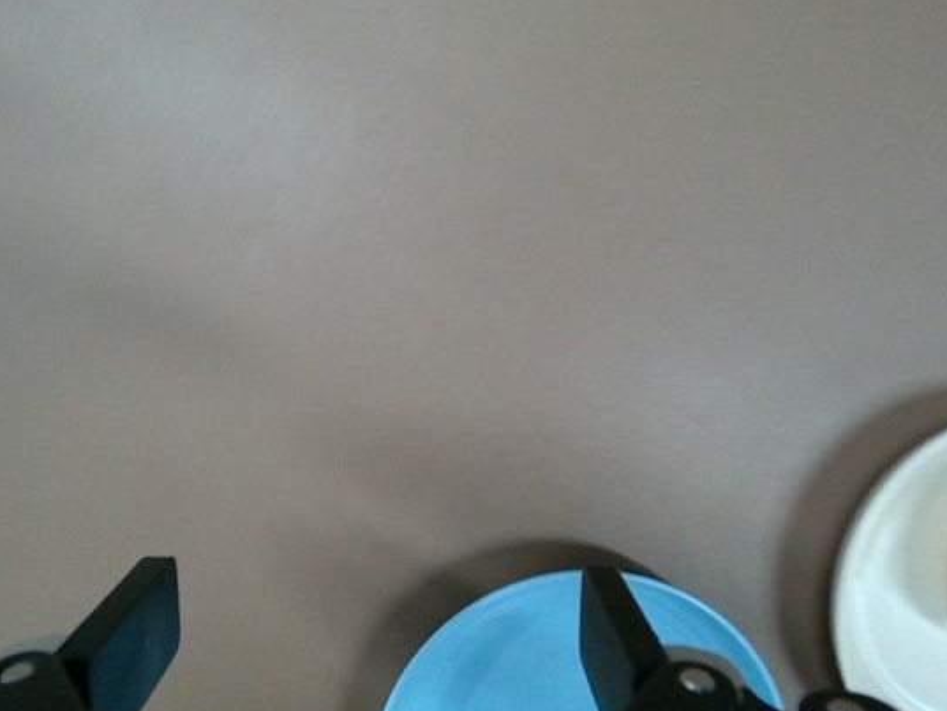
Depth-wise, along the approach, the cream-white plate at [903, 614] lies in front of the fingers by 6.5 inches.
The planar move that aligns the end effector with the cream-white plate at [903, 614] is 9.7 inches to the right and 3.5 inches down.
